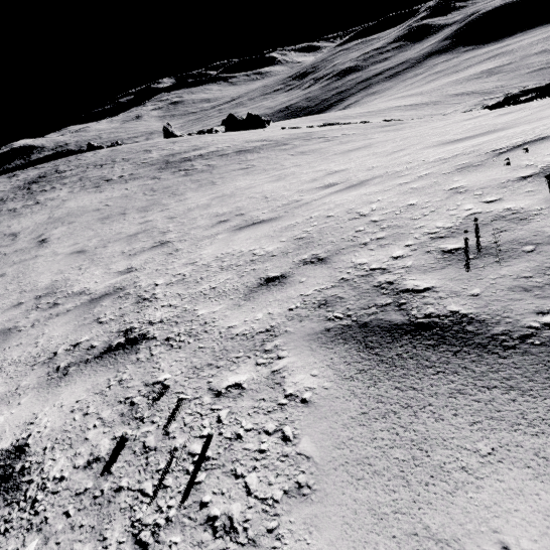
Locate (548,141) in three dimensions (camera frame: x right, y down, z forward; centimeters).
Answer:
(242, -118, 285)

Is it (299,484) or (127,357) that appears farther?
(127,357)

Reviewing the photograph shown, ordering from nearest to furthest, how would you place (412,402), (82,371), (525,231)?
(412,402)
(525,231)
(82,371)

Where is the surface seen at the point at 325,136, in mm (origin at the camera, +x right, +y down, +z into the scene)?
(2714, -7398, 17145)

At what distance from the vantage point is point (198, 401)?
5.48ft

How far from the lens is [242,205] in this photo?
716 centimetres

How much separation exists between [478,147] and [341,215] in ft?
6.84

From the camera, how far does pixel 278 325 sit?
1.99 meters

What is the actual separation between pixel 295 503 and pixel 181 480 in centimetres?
51

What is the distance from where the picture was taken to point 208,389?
173 centimetres

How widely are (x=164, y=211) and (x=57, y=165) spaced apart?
152ft

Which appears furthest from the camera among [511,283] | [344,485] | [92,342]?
[92,342]

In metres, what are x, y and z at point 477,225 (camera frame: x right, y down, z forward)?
(1.31, -0.32, 2.07)

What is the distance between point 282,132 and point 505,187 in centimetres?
2529

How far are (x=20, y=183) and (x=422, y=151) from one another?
49.3 metres

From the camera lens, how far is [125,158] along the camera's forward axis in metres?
31.4

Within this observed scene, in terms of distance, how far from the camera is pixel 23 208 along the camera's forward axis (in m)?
22.7

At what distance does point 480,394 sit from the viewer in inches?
43.1

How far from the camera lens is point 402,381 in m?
1.27

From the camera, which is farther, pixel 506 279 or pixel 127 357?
pixel 127 357

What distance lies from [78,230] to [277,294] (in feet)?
39.0

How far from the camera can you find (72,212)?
15.7 meters
